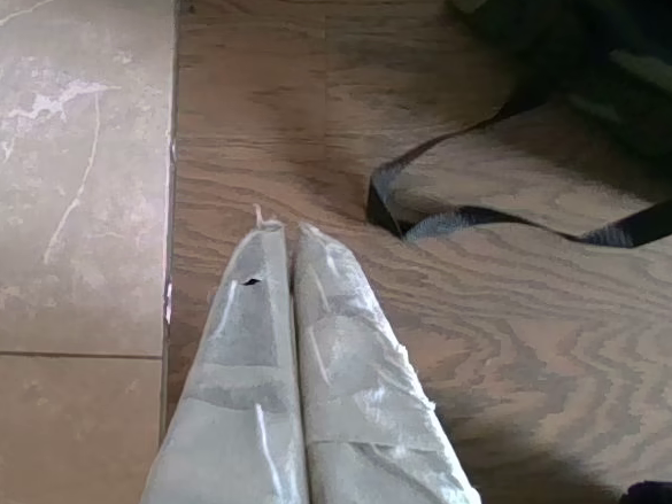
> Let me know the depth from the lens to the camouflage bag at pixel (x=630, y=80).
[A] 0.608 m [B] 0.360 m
A
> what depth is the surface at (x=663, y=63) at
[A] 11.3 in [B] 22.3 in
B
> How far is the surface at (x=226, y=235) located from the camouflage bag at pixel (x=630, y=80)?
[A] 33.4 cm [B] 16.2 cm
A
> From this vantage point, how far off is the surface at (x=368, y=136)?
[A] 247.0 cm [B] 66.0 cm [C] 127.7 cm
B
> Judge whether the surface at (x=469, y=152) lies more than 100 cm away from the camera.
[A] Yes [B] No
B
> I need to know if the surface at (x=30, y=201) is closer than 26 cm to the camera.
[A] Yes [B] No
B
